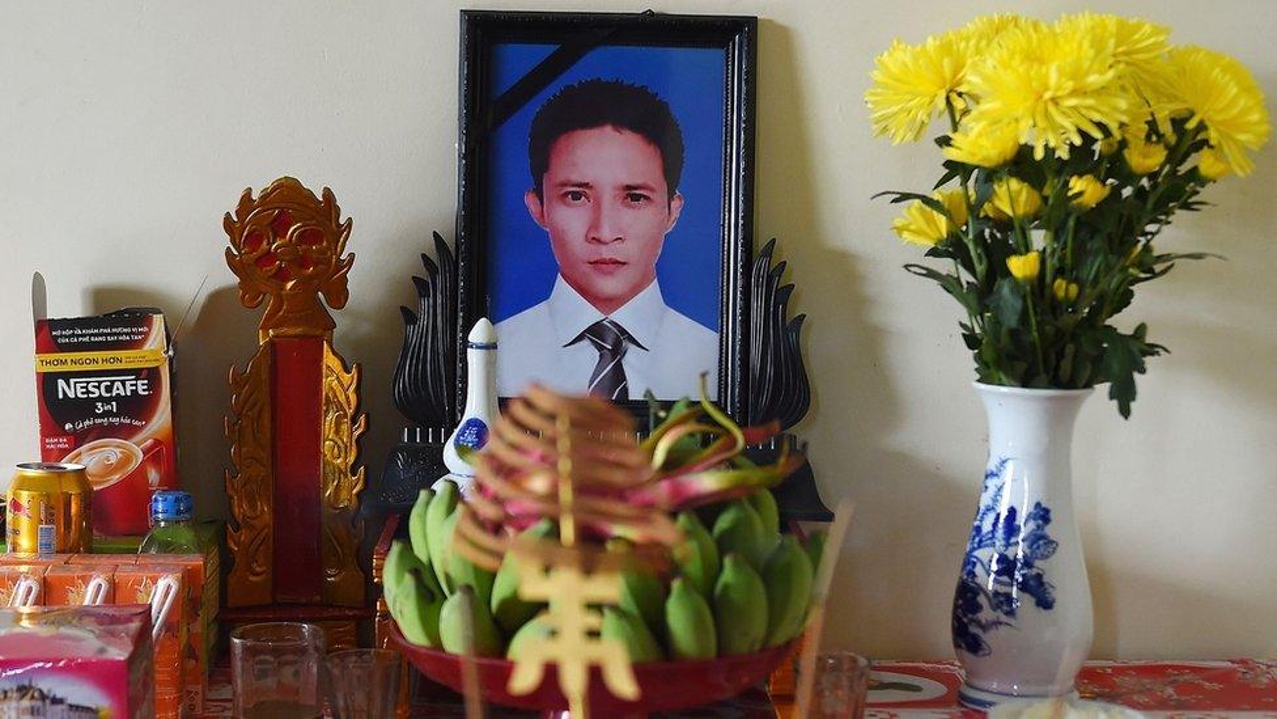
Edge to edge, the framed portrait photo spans 0.28 m.
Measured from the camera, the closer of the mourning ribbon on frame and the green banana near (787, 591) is the green banana.
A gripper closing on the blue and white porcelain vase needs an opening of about 0.10 m.
